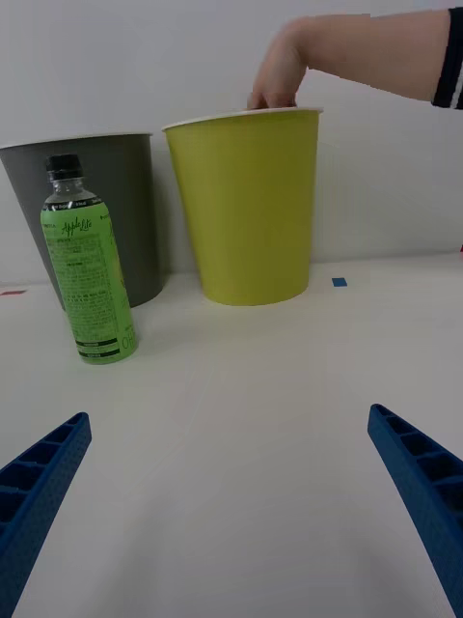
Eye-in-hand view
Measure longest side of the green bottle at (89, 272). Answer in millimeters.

About 205 millimeters

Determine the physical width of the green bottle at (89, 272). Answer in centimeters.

About 6 centimeters

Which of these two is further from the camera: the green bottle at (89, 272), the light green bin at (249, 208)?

The light green bin

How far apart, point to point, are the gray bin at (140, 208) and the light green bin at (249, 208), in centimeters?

About 16 centimeters

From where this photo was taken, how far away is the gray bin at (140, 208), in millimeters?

About 513 millimeters

